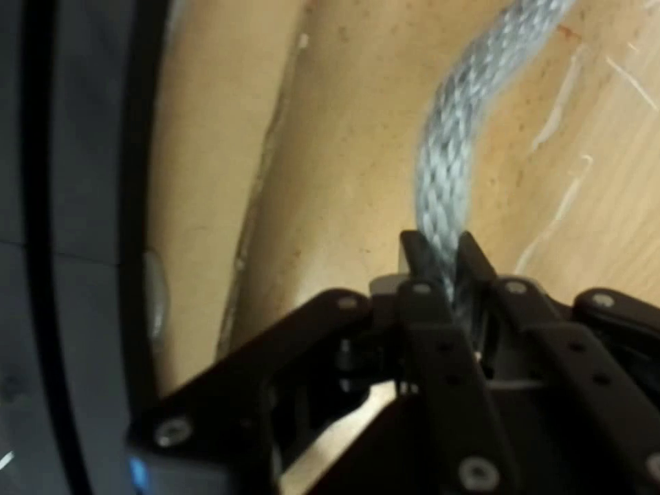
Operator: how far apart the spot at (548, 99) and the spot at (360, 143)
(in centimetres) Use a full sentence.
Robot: The distance of the spot at (548, 99) from the spot at (360, 143) is about 8.3 cm.
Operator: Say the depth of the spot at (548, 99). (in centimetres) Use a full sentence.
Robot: The camera sees the spot at (548, 99) at a depth of 21.1 cm.
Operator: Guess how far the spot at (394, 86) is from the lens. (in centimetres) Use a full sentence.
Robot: The spot at (394, 86) has a depth from the camera of 22.6 cm.
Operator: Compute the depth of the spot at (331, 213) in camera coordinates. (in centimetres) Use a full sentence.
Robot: In camera coordinates, the spot at (331, 213) has a depth of 24.5 cm.
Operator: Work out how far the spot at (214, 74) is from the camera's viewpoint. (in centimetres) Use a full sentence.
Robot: Measured from the camera, the spot at (214, 74) is 19.4 cm away.
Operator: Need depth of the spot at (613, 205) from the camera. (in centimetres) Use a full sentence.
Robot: The range from the camera to the spot at (613, 205) is 21.3 cm.
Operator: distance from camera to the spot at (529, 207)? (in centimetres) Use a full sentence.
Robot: The camera sees the spot at (529, 207) at a depth of 22.1 cm.
